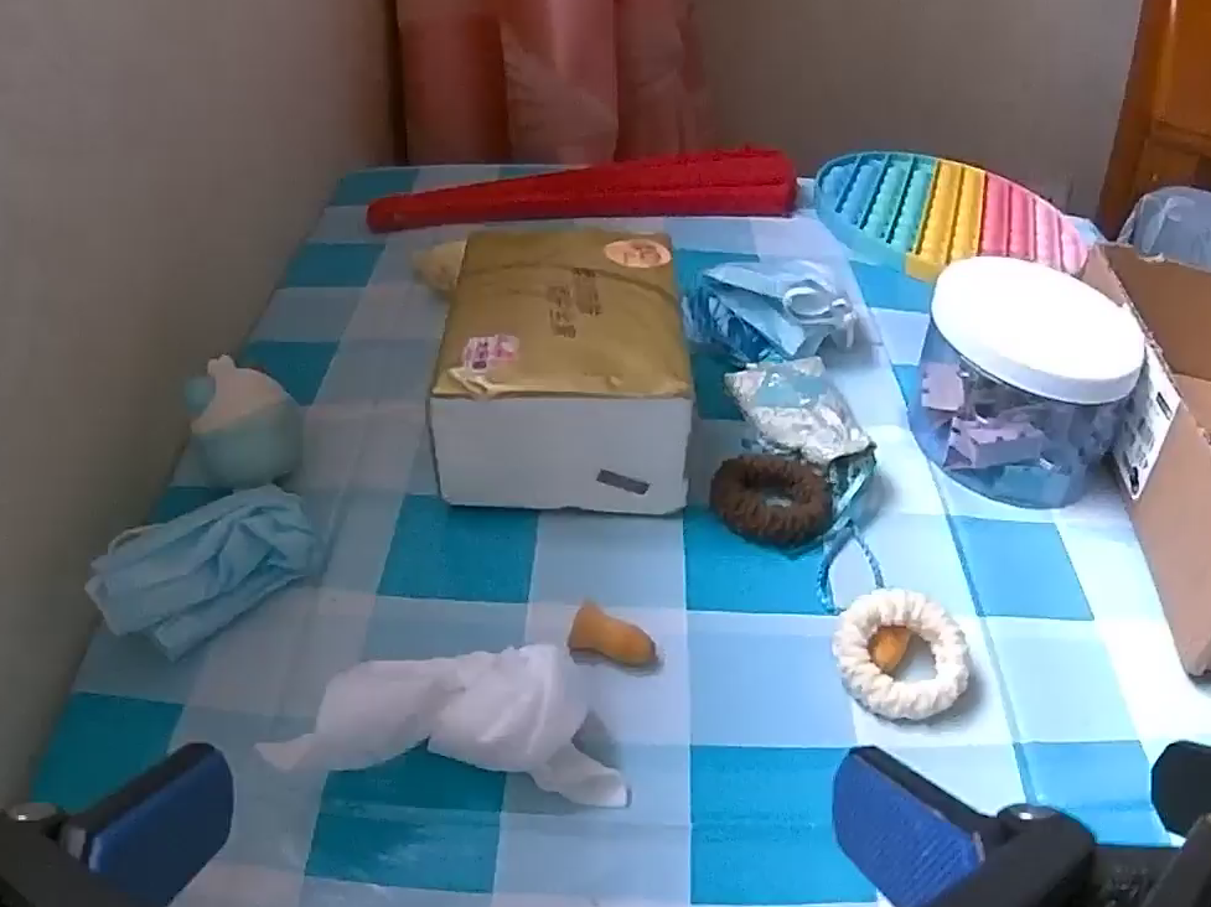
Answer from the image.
Query: If the red folded fan were put where the crumpled white tissue is and the crumpled white tissue where the red folded fan is, would the crumpled white tissue be moving away from the camera?
Result: yes
Query: From the camera's view, which side of the gold tissue pack faces away from the blue face mask, left or right, so a sideways reach there won't hit the blue face mask?
Result: right
Query: If the photo were rotated 360 degrees, which side would the blue face mask end up on, right or left?
Result: left
Query: If the gold tissue pack and the brown scrunchie @ x=775, y=503 were packed into a tray keeping their left-to-right order from the photo, which end would the gold tissue pack go in, right or left?
Result: left
Query: Does nudging the cream scrunchie @ x=901, y=658 on its right side, as the camera sees it, move it closer or farther, relative to the mint figurine?
Result: closer
Query: Which way would a fan aimed from the red folded fan at the brown scrunchie @ x=775, y=503 push the air, left or right as seen by the camera?
Result: right
